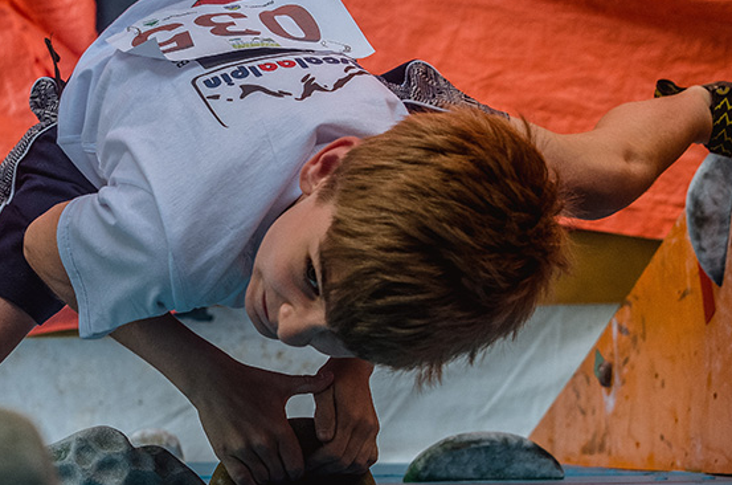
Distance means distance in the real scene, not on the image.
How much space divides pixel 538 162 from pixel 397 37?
48.3 inches

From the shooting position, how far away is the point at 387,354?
0.77 meters

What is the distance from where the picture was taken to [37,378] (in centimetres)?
206

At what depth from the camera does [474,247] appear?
0.74m

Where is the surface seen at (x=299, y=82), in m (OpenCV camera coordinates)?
(-0.07, -0.16, 0.98)

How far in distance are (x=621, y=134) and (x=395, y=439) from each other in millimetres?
1215

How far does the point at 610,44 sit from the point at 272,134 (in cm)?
122

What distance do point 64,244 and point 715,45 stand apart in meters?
1.43

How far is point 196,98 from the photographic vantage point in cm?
95

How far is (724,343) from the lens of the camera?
137cm

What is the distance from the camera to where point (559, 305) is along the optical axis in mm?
2077

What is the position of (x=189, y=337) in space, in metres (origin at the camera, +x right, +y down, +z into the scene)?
(-0.19, 0.10, 1.03)

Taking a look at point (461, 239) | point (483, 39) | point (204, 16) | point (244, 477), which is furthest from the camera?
point (483, 39)

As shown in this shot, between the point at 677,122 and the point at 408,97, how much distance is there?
29 cm

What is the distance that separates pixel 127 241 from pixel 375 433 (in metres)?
0.35

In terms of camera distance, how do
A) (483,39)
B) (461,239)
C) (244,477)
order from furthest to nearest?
1. (483,39)
2. (244,477)
3. (461,239)

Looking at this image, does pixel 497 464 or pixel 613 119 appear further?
pixel 497 464

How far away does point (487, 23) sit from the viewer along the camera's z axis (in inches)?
76.9

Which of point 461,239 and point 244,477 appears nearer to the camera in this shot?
point 461,239

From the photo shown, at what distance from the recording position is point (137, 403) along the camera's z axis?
2059 millimetres

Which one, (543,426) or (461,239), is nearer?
(461,239)

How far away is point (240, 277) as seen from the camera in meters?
0.90

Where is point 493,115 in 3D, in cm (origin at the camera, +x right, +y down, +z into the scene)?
(11, -11, 87)
